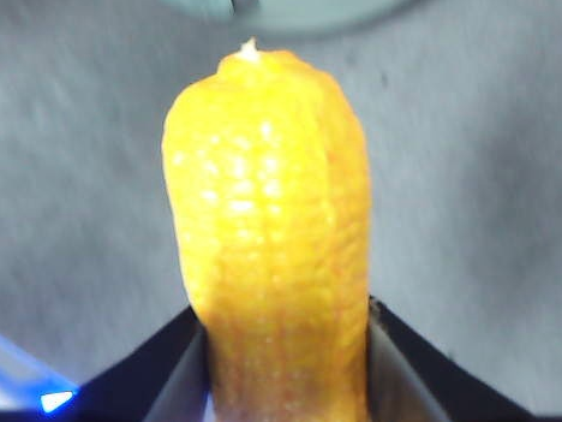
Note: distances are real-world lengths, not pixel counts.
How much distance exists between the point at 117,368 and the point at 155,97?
0.287 m

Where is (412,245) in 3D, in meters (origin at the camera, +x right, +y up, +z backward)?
(0.078, -0.021, -0.317)

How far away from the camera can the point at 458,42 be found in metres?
0.329

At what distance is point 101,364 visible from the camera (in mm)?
336

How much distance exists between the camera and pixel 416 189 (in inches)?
12.65

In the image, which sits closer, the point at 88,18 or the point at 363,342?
the point at 363,342

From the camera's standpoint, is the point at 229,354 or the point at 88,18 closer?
the point at 229,354

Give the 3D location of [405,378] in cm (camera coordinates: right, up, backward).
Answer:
(2.2, -2.9, -9.5)

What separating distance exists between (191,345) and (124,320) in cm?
25.3

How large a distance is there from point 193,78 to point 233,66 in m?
0.264

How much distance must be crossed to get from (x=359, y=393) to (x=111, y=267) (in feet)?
0.858

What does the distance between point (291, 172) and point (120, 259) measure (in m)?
0.273

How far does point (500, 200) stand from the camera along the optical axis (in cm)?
31.3

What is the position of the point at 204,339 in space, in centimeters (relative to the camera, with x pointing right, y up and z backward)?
(-1.5, -2.6, -11.0)

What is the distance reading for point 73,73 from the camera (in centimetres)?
36.8

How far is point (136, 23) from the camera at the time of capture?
365 millimetres

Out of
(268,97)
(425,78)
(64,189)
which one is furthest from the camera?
(64,189)

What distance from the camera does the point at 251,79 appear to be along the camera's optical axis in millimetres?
97

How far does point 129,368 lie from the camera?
9.3 centimetres

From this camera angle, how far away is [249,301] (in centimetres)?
10.0

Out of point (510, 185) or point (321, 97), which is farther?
point (510, 185)

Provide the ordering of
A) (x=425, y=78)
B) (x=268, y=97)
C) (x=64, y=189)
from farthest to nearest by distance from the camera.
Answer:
(x=64, y=189) → (x=425, y=78) → (x=268, y=97)

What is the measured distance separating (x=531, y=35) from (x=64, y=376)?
13.84 inches
